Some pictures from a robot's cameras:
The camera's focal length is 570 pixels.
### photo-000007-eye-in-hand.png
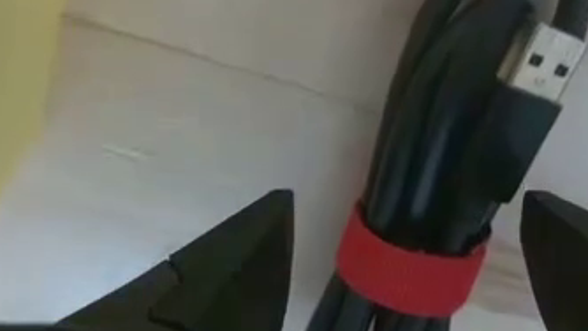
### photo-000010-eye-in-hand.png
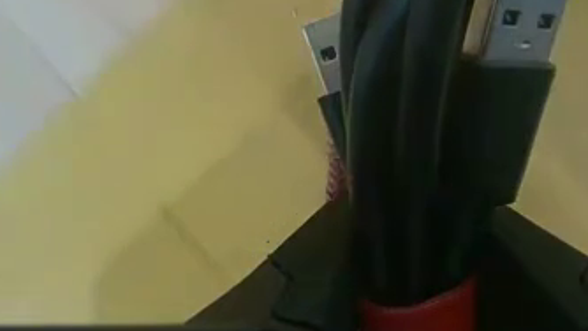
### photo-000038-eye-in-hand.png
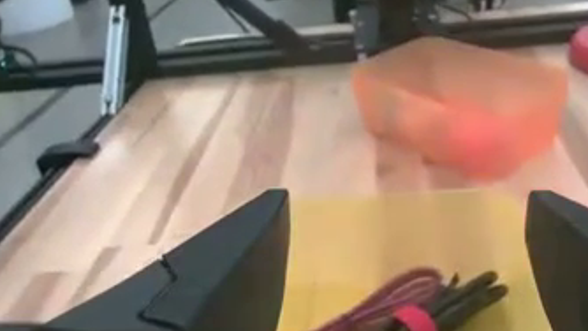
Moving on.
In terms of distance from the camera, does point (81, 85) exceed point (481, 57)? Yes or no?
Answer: yes
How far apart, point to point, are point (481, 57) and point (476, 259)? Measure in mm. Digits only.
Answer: 262
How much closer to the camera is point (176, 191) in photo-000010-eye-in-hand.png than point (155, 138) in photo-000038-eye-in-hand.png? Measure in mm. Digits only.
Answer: 485
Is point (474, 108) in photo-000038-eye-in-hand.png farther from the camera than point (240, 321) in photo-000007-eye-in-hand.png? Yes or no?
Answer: yes
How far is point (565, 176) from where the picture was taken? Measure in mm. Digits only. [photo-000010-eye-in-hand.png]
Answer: 140
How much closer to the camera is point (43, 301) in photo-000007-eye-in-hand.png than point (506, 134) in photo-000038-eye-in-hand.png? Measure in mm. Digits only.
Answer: 325
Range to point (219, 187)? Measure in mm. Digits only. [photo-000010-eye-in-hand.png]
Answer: 167
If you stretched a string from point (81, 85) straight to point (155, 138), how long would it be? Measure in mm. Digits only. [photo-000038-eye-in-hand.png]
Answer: 262
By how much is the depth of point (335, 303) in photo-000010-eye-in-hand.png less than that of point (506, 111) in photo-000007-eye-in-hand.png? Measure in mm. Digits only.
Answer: 36
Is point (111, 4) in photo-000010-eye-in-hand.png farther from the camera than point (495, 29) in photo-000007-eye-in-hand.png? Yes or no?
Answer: yes
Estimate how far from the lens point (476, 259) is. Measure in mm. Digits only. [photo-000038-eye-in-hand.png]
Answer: 377
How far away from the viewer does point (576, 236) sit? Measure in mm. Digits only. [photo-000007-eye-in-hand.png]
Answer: 81
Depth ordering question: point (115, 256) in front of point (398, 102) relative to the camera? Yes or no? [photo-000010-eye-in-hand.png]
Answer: no
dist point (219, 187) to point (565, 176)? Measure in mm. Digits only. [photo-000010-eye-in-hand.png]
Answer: 95
